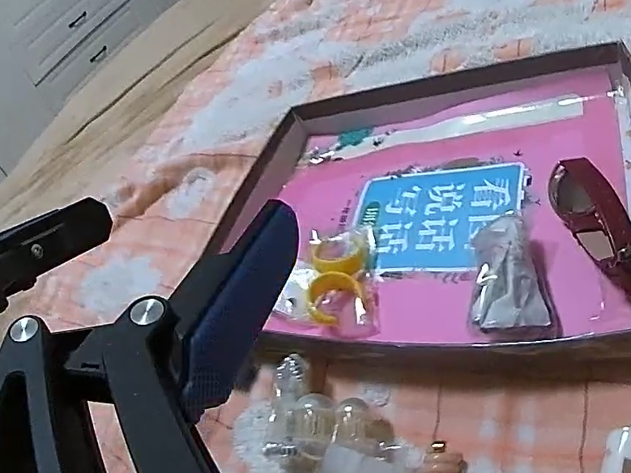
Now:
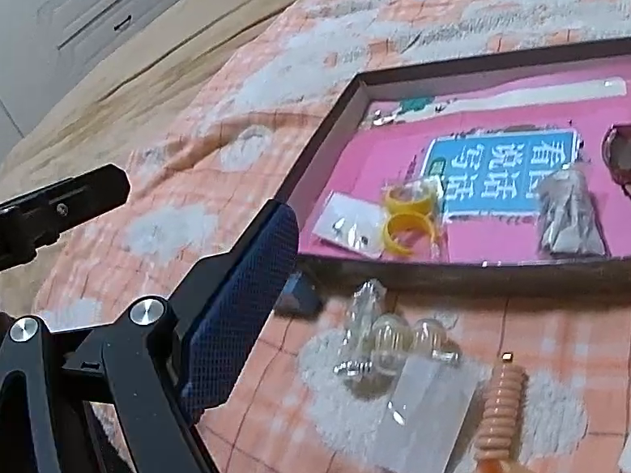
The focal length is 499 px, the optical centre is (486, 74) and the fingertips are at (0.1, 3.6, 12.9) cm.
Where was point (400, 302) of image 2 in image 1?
[329, 374]
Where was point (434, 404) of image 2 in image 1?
out of view
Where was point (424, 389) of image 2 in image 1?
out of view
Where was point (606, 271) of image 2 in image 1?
[544, 354]
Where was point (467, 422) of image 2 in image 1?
out of view
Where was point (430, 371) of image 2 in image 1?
[352, 462]
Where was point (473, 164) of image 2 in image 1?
[408, 209]
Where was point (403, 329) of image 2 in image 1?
[326, 411]
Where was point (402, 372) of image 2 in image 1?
[324, 461]
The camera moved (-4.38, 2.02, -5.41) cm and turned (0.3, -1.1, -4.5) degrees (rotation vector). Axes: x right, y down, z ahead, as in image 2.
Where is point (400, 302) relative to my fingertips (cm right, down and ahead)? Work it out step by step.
In image 1: (329, 374)
Lens distortion: too large to triangulate
Depth by eye ≈ 29.7 cm
Right of the camera ≈ -5.6 cm
Down from the camera ≈ 14.8 cm
Offset = (right, down, depth) − fingertips = (-5.6, 14.8, 29.7) − (0.1, 3.6, 12.9) = (-5.7, 11.2, 16.8) cm
Would the fingertips close on that exact spot? no
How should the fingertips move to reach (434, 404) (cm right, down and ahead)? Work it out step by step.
In image 1: out of view, so can't triangulate
Depth by eye ≈ 21.8 cm
Right of the camera ≈ -2.7 cm
Down from the camera ≈ 17.2 cm
Offset = (right, down, depth) − fingertips = (-2.7, 17.2, 21.8) − (0.1, 3.6, 12.9) = (-2.8, 13.6, 8.9) cm
Would the fingertips close on that exact spot? no
